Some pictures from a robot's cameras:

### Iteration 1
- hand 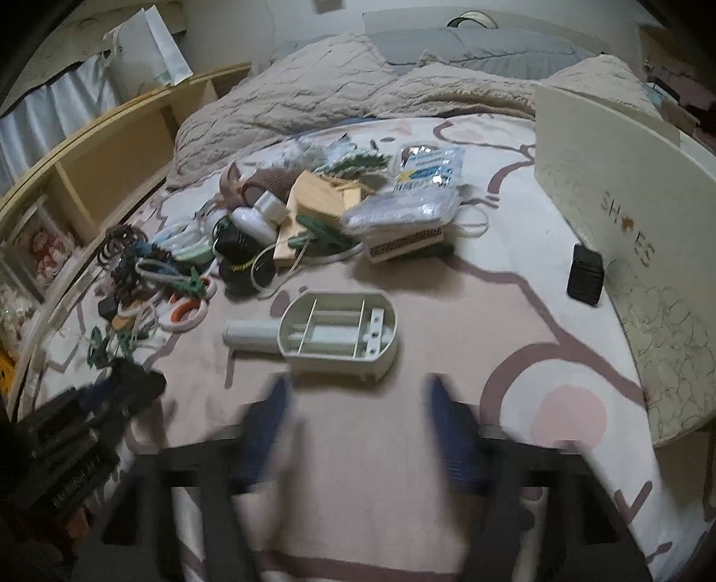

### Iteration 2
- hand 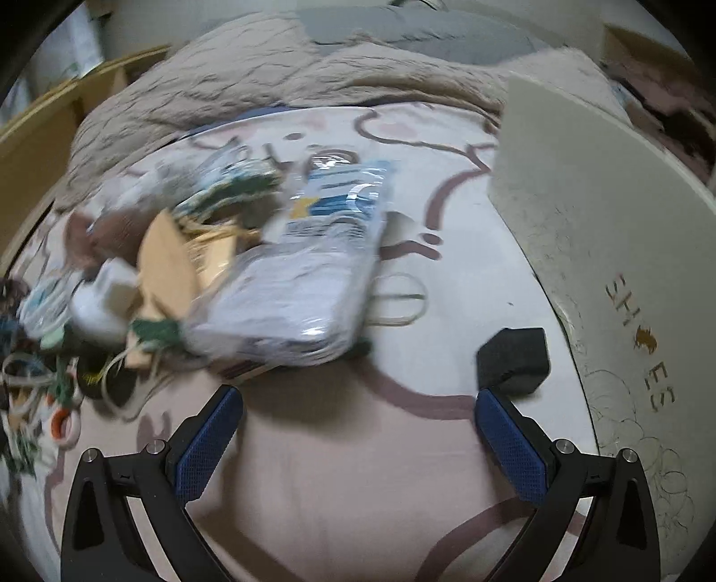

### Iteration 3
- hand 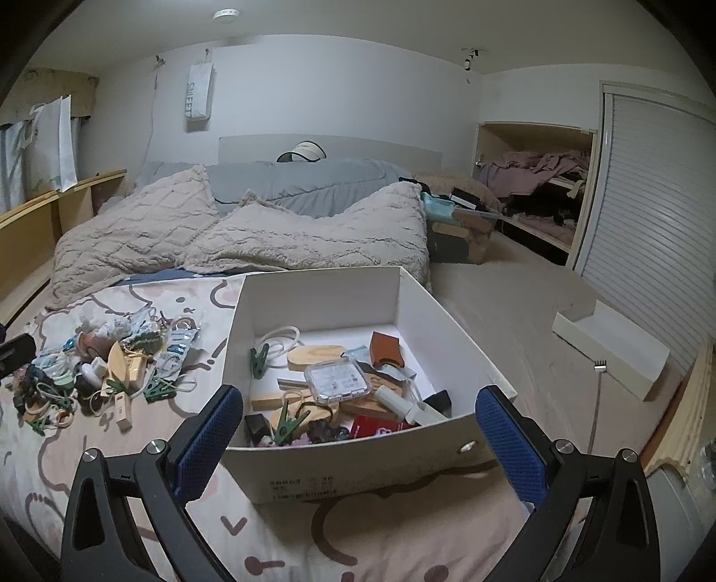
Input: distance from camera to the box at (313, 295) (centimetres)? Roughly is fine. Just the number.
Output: 45
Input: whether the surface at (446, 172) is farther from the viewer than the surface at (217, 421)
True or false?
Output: True.
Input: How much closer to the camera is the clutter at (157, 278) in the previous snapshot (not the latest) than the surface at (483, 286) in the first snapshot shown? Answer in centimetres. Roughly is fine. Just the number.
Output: 5
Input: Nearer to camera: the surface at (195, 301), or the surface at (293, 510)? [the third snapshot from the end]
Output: surface at (293, 510)
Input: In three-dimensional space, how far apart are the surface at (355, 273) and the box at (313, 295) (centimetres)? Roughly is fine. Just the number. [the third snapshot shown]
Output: 8
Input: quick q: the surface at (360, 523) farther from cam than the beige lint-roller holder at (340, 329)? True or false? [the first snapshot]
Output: False.
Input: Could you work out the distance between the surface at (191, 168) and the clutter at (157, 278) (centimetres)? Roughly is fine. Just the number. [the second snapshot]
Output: 10
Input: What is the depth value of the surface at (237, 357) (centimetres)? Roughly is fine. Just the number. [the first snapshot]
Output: 17
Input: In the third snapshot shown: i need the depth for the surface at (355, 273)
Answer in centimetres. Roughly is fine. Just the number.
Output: 45
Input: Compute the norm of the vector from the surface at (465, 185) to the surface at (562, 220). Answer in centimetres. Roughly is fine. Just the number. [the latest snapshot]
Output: 51
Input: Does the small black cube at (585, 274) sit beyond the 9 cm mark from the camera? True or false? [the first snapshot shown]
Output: True.
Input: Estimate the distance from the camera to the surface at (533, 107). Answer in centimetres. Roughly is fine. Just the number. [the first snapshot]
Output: 30
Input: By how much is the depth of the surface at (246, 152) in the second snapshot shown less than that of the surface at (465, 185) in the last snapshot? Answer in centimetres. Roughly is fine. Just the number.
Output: 93
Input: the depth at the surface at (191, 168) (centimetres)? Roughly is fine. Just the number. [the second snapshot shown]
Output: 15
